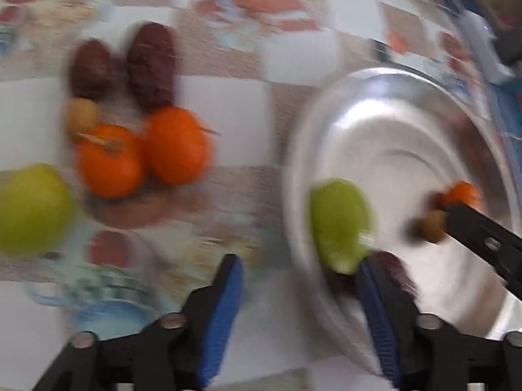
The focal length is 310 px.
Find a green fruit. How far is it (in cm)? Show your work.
Pixel: (340, 213)
Opposite edges: (338, 179), (345, 274)
Apparent size = sqrt((345 - 338)^2 + (274 - 179)^2) = 95 px
Actual size ≈ 5.2 cm
Distance from the camera = focal length * actual size / apparent size = 310 * 5.2 / 95 = 17.0 cm
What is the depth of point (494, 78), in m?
0.361
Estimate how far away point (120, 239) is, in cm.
13.8
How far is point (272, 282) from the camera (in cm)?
16.6
